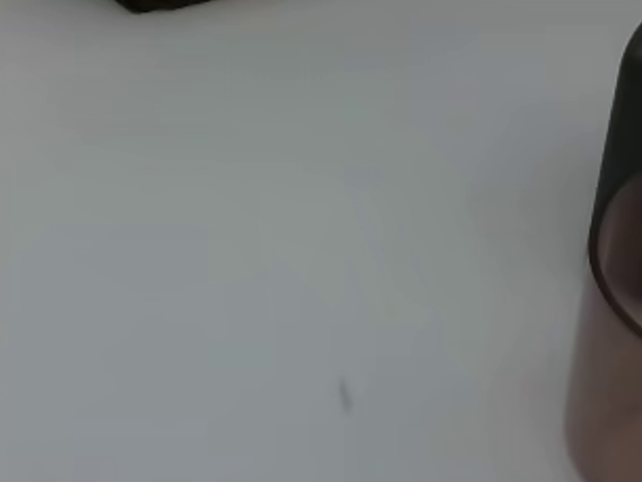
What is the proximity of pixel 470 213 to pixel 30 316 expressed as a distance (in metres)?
0.153

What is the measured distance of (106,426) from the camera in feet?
1.282

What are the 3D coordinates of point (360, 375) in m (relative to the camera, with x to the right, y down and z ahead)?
(0.013, 0.042, 0.402)

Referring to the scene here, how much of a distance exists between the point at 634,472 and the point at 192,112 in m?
0.211

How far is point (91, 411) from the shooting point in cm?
39.4

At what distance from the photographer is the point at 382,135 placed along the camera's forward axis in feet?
1.524

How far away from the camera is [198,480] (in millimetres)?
380

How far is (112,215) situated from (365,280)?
0.091 meters

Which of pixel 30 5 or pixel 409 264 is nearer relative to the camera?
pixel 409 264

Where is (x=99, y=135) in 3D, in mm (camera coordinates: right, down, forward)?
(-81, -39, 465)

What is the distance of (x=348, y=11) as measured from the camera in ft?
1.654

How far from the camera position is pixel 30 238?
0.435 meters

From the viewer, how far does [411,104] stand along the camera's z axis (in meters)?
0.474

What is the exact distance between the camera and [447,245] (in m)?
0.434

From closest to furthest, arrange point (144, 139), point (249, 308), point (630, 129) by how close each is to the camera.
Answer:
1. point (630, 129)
2. point (249, 308)
3. point (144, 139)

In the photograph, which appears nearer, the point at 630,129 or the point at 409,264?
the point at 630,129

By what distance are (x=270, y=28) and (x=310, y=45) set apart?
0.018 meters

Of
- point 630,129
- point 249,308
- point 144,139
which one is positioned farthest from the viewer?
point 144,139

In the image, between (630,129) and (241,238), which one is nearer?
(630,129)

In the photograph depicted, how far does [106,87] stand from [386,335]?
0.151 m

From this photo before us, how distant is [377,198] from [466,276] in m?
0.043

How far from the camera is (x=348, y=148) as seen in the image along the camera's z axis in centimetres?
46.0

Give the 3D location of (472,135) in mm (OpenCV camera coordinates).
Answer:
(54, -37, 464)
